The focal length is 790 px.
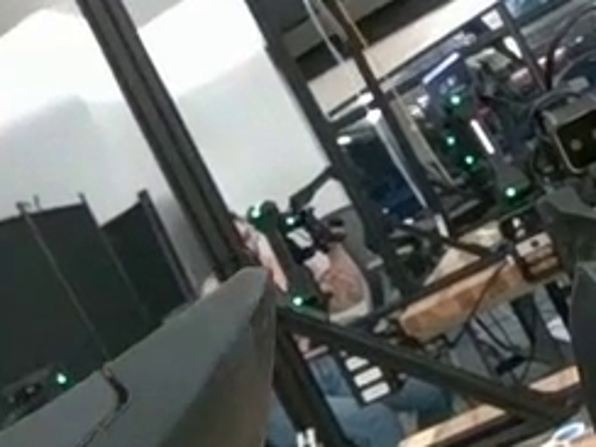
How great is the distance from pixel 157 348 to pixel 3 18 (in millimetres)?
4300

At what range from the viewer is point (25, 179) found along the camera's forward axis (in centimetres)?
405.5

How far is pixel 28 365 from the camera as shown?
311.8 centimetres

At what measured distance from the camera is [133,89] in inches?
32.42

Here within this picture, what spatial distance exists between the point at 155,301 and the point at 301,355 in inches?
116.27

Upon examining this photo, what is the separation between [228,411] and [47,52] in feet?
13.505

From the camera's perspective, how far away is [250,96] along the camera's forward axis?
3516 millimetres

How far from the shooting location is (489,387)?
2.500 ft

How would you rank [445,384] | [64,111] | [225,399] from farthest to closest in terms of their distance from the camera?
[64,111]
[445,384]
[225,399]

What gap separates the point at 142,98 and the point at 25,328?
2.589m

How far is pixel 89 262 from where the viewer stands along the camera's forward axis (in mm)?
3644

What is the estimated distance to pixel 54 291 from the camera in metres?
3.417

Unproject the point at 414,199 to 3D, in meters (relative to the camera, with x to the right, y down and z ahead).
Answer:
(0.459, -0.098, 3.109)

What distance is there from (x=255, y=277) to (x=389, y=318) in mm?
1828

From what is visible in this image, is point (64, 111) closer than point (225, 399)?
No

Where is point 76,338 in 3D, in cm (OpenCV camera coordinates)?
(-89.4, 46.3, 337.3)

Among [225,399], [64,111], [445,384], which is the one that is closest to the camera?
[225,399]

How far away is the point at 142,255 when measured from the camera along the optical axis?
370.5cm

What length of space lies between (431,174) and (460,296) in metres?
1.374

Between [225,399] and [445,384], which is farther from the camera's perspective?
[445,384]

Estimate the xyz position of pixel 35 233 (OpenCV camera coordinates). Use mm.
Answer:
(-1112, 36, 3508)

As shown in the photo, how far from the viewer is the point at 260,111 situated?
3.505 metres
